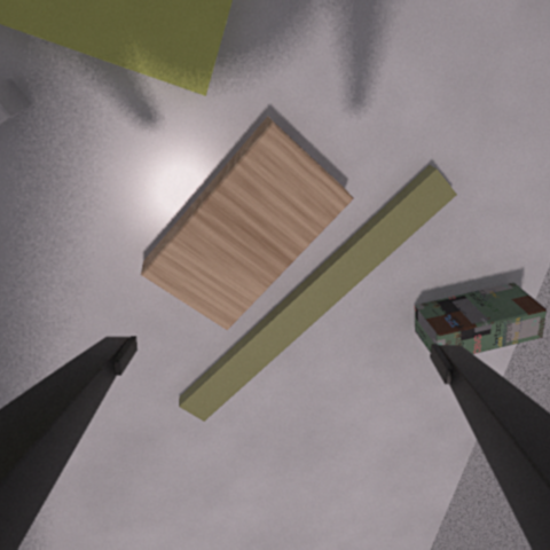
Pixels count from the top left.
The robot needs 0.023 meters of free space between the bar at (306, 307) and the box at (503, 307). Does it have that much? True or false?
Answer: true
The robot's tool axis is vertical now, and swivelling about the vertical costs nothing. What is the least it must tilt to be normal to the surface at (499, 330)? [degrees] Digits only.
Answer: 0
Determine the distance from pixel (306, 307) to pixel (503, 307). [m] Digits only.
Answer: 0.107
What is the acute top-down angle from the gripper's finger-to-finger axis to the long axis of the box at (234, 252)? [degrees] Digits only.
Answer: 48
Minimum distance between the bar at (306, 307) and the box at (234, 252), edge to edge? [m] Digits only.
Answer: 0.018
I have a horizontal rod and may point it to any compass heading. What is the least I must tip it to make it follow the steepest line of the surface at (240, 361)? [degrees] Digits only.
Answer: 1
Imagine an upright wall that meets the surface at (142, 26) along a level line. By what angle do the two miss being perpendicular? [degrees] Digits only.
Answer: 0
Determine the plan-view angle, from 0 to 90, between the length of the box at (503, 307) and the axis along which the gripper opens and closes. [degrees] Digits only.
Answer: 10
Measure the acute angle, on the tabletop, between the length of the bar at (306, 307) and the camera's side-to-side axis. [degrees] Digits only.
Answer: 44
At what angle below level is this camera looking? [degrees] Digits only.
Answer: 61
